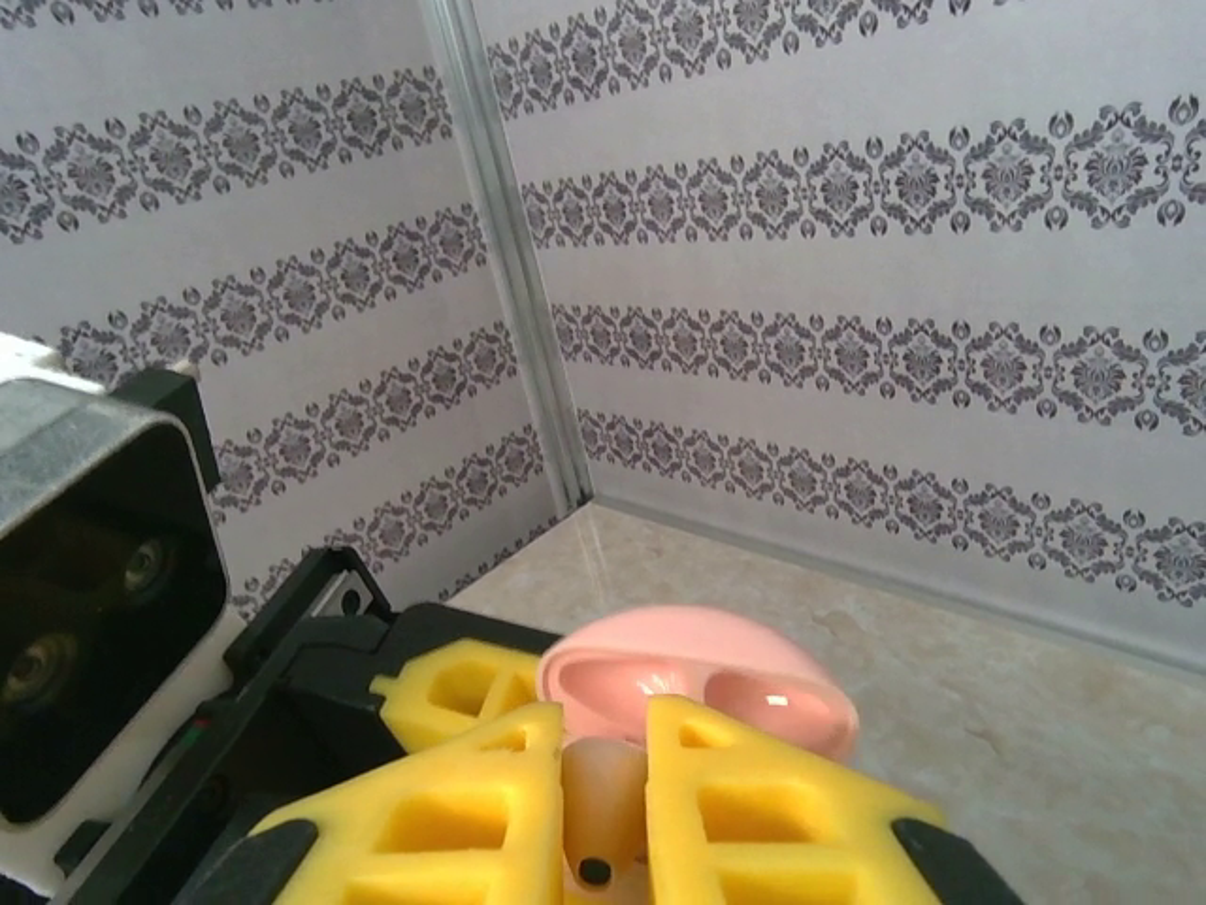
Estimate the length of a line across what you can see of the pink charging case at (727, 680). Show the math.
Actual size ≈ 4.3 cm
Edge pixels: (538, 667), (838, 688)
Apparent size = √((838 − 538)² + (688 − 667)²) = 301 px
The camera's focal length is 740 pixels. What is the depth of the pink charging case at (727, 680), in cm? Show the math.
Depth = focal length × actual size ÷ apparent size = 740 × 4.3 ÷ 301 = 10.6 cm
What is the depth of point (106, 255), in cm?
58.3
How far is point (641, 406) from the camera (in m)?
0.834
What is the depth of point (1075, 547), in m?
0.557
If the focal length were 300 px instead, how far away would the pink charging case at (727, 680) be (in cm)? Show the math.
Depth = focal length × actual size ÷ apparent size = 300 × 4.3 ÷ 301 = 4.3 cm
